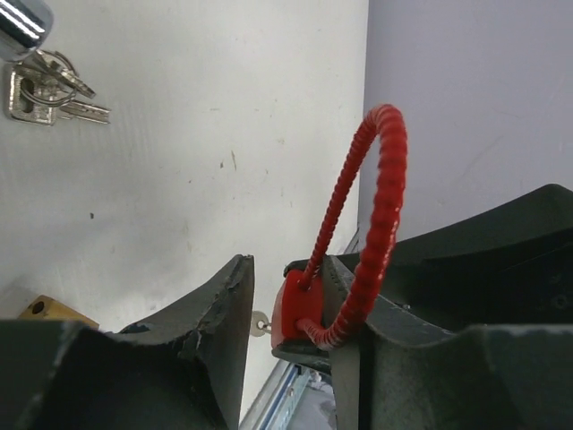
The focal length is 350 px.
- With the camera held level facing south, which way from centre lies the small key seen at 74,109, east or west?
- East.
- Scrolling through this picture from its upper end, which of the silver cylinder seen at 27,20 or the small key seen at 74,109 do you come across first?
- The silver cylinder.
